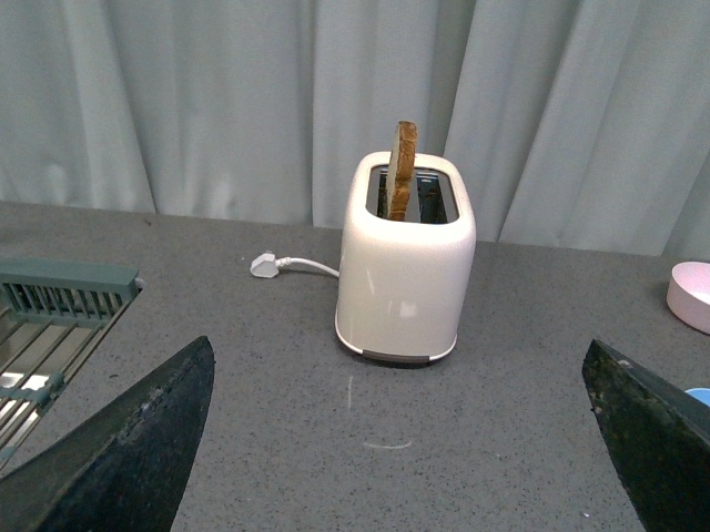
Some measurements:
<question>depth from camera for the point at (668, 143)</question>
<answer>24.1 inches</answer>
<question>What's the spatial distance between the point at (498, 185) and the point at (275, 20)?</question>
<answer>15.5 inches</answer>
<question>Looking at this photo, would you say the point at (275, 20) is nearer to the camera than the point at (324, 213)?</question>
<answer>yes</answer>
<question>How far away from the viewer does the point at (82, 367) sit?</question>
<answer>18.1 inches</answer>
<question>Is the point at (628, 201) less than 50 inches from the camera?</question>
<answer>yes</answer>
<question>Checking: how far is the point at (498, 185) from my camera right now?</question>
<answer>26.8 inches</answer>
